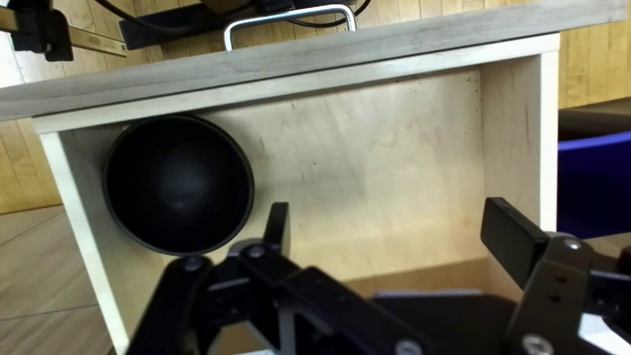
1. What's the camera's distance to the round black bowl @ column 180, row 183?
0.342m.
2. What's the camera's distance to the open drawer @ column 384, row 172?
0.361m.
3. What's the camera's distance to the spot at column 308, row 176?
0.359m.
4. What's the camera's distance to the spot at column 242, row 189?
0.305m.
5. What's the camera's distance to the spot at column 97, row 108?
0.247m.
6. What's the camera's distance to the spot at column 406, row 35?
0.226m.
